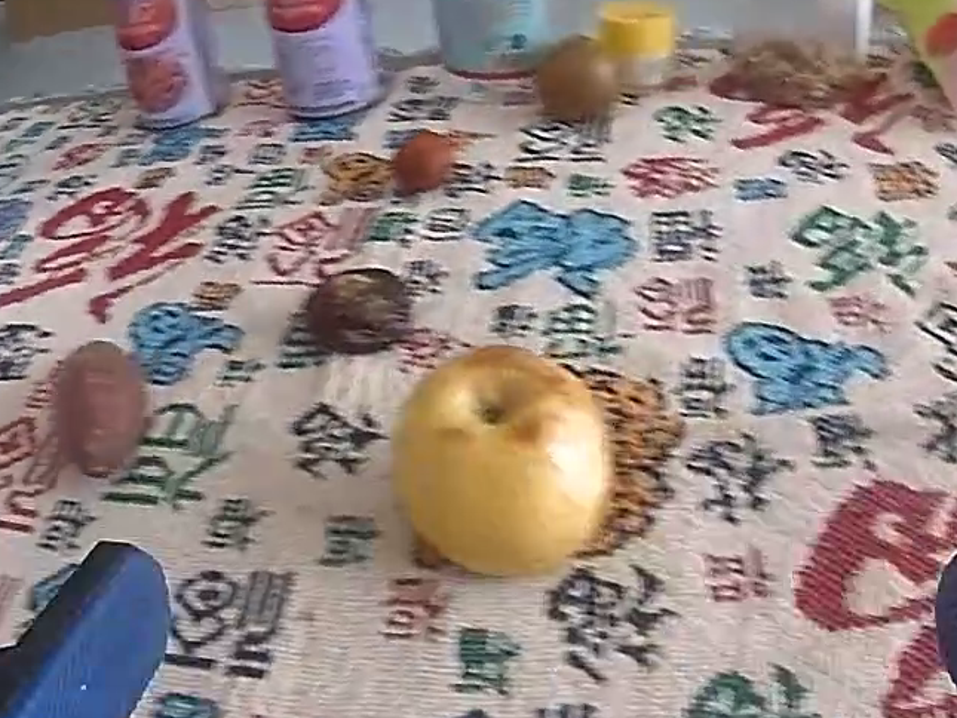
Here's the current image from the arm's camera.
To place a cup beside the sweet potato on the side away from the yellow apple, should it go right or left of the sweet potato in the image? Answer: left
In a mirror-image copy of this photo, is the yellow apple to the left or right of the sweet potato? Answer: left
